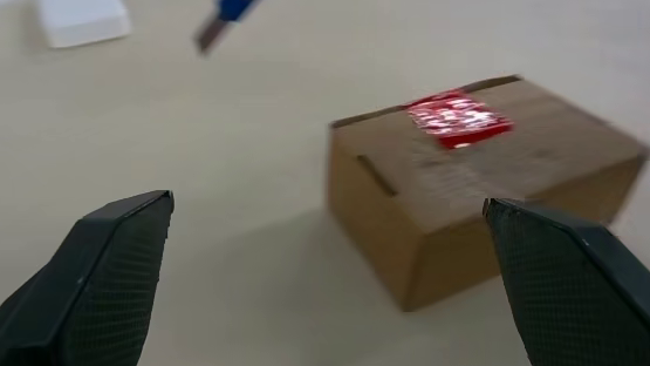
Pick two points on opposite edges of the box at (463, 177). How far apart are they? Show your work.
Real size ≈ 16.6 cm
Edges: (345, 229), (599, 119)
Apparent size = sqrt((599 - 345)^2 + (229 - 119)^2) = 277 px
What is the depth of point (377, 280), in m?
0.252
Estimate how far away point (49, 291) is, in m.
0.062
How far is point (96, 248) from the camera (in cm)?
6.9
